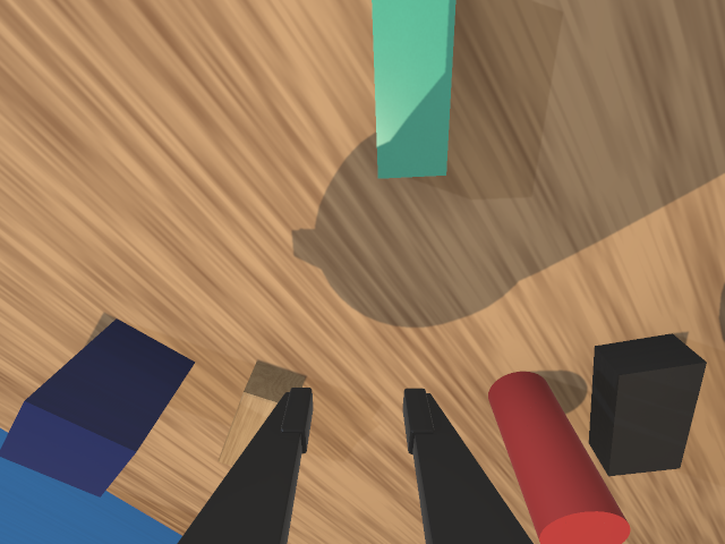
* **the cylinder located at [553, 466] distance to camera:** 154 millimeters
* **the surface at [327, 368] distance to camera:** 207 millimeters
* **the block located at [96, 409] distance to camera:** 158 millimeters
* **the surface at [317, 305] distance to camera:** 186 millimeters
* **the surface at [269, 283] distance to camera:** 181 millimeters
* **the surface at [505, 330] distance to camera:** 189 millimeters
